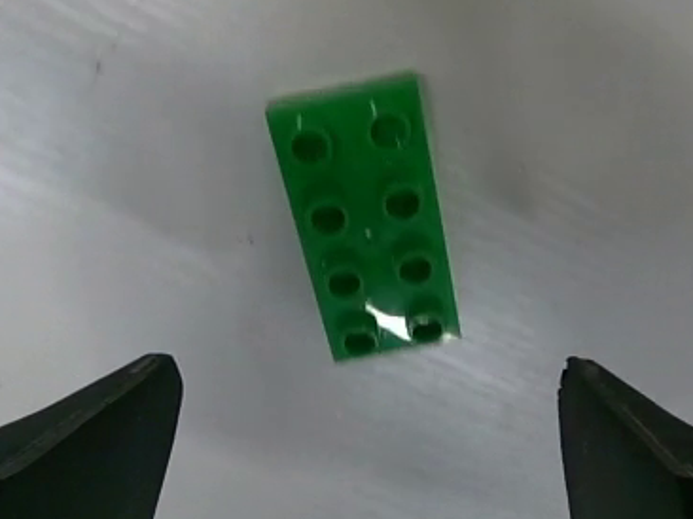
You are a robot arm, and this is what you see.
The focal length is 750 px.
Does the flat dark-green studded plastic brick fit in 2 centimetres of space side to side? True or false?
false

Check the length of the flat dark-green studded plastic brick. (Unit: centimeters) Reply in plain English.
I'd put the flat dark-green studded plastic brick at 6.2 centimetres.

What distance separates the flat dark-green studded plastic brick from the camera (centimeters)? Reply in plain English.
Close to 16.1 centimetres.

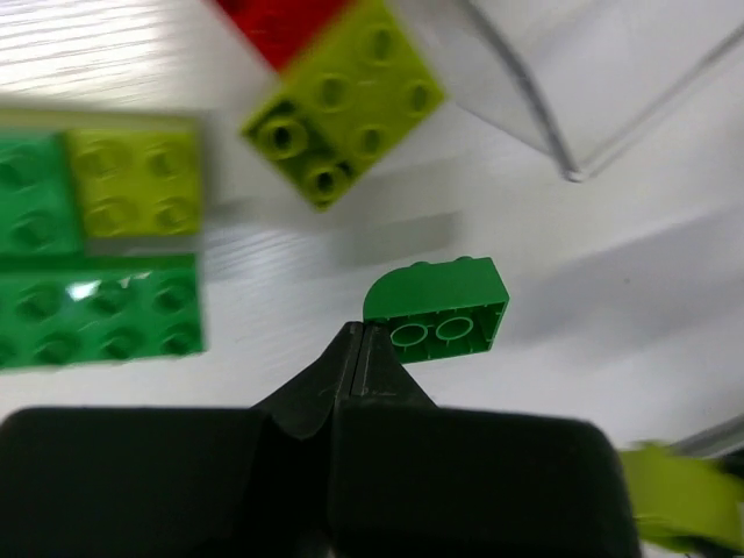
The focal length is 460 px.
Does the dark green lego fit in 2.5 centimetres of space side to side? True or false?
false

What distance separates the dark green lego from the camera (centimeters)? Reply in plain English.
Close to 14.5 centimetres.

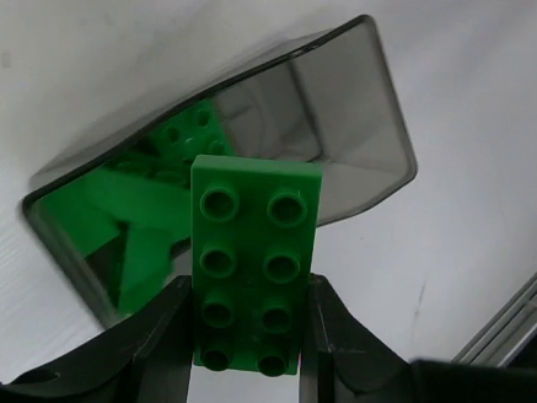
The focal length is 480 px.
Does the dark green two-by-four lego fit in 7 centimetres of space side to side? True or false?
true

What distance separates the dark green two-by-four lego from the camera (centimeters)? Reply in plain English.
Close to 12.4 centimetres.

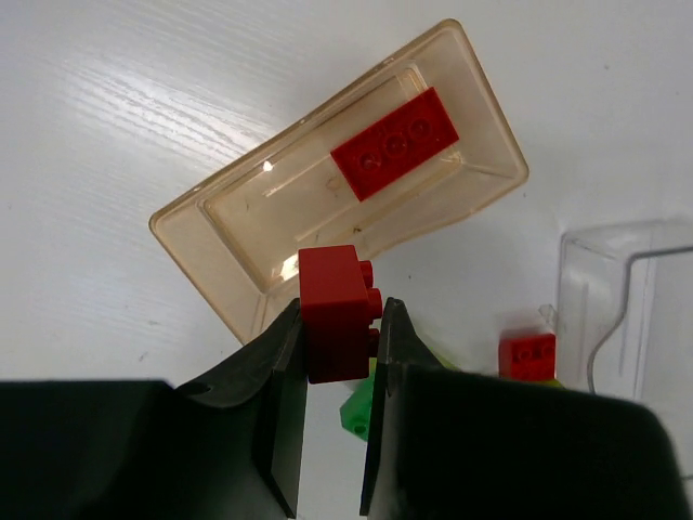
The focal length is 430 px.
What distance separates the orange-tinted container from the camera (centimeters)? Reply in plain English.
Close to 25.5 centimetres.

